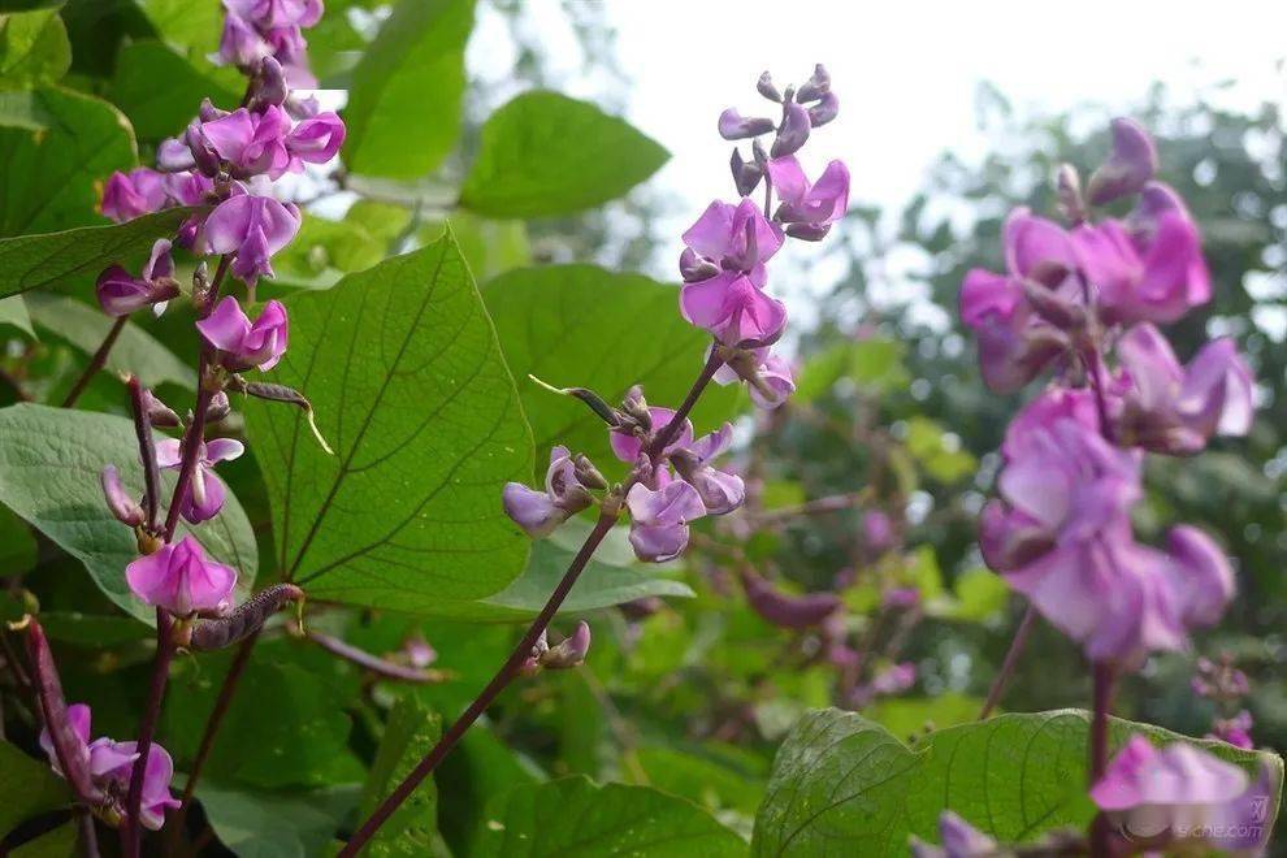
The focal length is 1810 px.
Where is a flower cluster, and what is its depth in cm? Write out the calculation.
Location: (1105, 408)
Endpoints: (1113, 124), (1113, 662)
Span in pixels = 662 - 124 = 538 px
Actual span ~ 9.9 cm
Distance = focal length * actual span / span in pixels = 1810 * 9.9 / 538 = 33.3 cm
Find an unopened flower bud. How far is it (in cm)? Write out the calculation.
Location: (1123, 164)
Endpoints: (1100, 204), (1144, 130)
Span in pixels = sqrt((1144 - 1100)**2 + (204 - 130)**2) = 86 px
Actual span ~ 1.8 cm
Distance = focal length * actual span / span in pixels = 1810 * 1.8 / 86 = 37.9 cm
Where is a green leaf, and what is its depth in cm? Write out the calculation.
Location: (397, 440)
Endpoints: (394, 258), (397, 609)
Span in pixels = sqrt((397 - 394)**2 + (609 - 258)**2) = 351 px
Actual span ~ 9.1 cm
Distance = focal length * actual span / span in pixels = 1810 * 9.1 / 351 = 46.9 cm
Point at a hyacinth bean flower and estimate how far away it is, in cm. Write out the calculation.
Location: (1183, 797)
Endpoints: (1100, 779), (1265, 815)
Span in pixels = sqrt((1265 - 1100)**2 + (815 - 779)**2) = 169 px
Actual span ~ 2.9 cm
Distance = focal length * actual span / span in pixels = 1810 * 2.9 / 169 = 31.1 cm
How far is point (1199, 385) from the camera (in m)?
0.332
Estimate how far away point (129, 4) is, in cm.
67.1
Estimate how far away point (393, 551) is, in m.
0.479
